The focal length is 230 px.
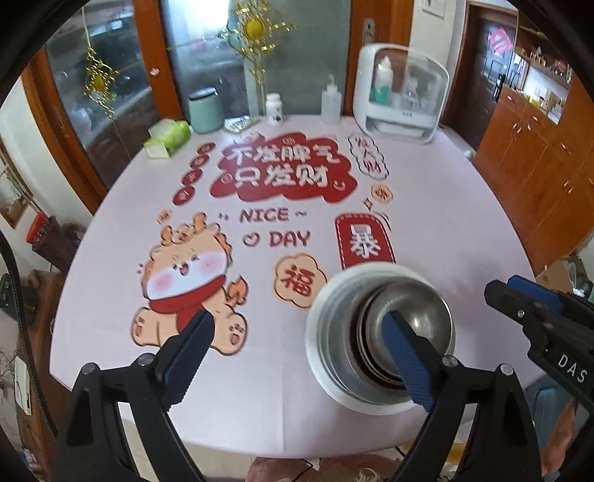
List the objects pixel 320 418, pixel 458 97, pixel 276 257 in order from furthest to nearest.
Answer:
pixel 458 97 > pixel 276 257 > pixel 320 418

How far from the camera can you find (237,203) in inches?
17.51

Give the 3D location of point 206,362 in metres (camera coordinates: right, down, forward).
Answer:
(-0.126, 0.158, 0.280)

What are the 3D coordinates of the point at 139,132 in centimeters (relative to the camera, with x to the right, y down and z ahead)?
(-125.4, -95.6, 133.6)

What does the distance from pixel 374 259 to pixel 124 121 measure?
1.912 m

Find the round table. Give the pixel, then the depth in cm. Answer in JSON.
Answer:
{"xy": [464, 223], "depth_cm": 41.6}

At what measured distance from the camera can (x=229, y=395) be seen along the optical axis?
0.838ft

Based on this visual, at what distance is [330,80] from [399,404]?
870 millimetres

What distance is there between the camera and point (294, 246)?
38.7 centimetres

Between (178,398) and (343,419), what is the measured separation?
10.24 inches

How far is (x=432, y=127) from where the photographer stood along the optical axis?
0.533 m

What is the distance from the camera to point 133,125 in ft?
4.147

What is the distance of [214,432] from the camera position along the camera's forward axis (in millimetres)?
222

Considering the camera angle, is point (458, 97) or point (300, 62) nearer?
point (300, 62)

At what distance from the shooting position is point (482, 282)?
334 mm

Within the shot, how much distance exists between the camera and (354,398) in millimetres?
237

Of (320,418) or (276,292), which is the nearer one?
(320,418)

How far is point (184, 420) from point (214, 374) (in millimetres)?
92
